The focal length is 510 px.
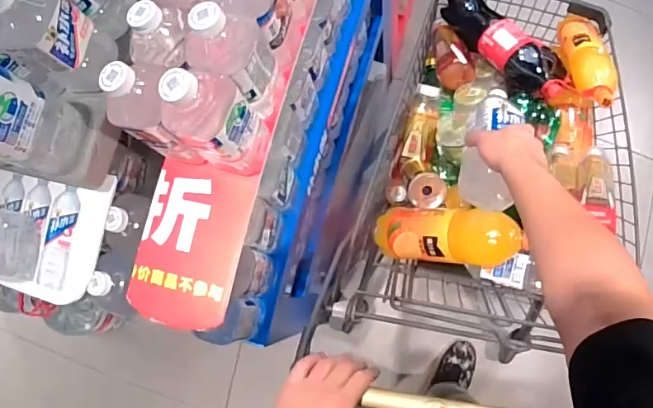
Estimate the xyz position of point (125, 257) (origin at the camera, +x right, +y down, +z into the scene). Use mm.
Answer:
(-258, 61, 612)

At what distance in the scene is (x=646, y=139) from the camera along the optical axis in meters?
1.49

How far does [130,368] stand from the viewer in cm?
145.4

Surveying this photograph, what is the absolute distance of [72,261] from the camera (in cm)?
56.3

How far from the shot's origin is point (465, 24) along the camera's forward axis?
3.022 feet

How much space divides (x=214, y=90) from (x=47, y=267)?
0.33 m

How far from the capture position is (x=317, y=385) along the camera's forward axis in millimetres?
542

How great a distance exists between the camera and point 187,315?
56.5cm

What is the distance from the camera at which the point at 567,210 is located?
0.47m

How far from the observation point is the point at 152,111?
1.557 feet

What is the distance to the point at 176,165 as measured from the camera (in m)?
0.59

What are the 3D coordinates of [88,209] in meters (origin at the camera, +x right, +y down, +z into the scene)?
(-0.291, -0.002, 0.573)

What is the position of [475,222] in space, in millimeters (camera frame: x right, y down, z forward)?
(219, 24, 726)

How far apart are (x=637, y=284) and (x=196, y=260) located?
464 millimetres
